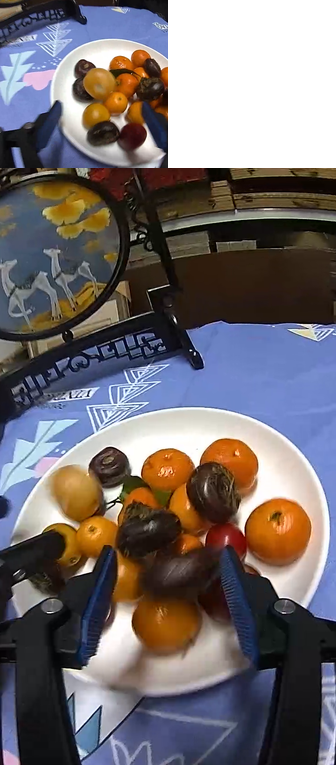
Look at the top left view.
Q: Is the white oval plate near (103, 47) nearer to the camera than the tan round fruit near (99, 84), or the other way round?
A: Of the two, the tan round fruit near (99, 84) and the white oval plate near (103, 47), the one nearest the camera is the tan round fruit.
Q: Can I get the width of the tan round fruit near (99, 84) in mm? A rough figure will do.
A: To grasp the tan round fruit near (99, 84), the gripper must open about 42 mm.
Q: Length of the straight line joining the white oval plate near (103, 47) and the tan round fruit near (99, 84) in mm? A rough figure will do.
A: The straight-line distance between the white oval plate near (103, 47) and the tan round fruit near (99, 84) is 133 mm.
